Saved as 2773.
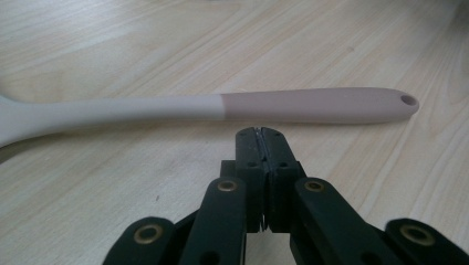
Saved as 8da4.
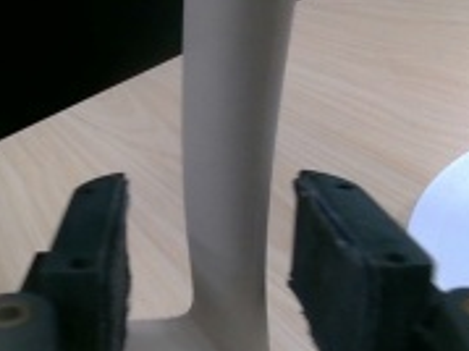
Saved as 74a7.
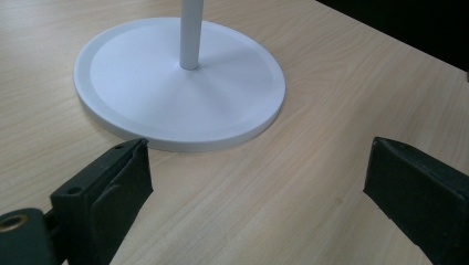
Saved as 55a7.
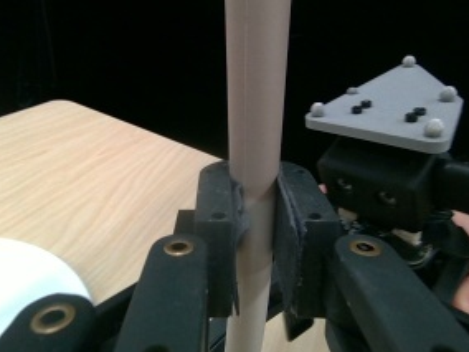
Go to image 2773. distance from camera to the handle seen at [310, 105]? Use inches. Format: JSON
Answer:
{"value_in": 5.3}
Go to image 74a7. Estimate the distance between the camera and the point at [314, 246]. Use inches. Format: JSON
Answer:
{"value_in": 6.3}
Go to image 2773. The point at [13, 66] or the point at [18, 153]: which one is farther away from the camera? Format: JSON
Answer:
{"value": "point at [13, 66]"}
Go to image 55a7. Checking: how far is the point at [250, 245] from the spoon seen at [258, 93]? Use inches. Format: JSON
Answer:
{"value_in": 1.6}
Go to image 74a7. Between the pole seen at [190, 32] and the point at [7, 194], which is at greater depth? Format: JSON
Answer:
{"value": "pole seen at [190, 32]"}
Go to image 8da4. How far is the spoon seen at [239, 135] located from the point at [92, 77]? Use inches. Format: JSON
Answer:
{"value_in": 32.6}
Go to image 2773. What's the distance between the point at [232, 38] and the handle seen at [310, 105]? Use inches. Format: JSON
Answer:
{"value_in": 3.0}
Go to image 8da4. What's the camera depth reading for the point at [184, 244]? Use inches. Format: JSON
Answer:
{"value_in": 12.1}
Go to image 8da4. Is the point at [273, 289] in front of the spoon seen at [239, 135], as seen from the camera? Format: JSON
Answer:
{"value": false}
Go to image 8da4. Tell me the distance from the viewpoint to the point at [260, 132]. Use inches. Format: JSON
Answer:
{"value_in": 4.0}
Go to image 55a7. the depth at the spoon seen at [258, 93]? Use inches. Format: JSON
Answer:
{"value_in": 3.2}
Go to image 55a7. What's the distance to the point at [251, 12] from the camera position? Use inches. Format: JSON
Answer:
{"value_in": 3.0}
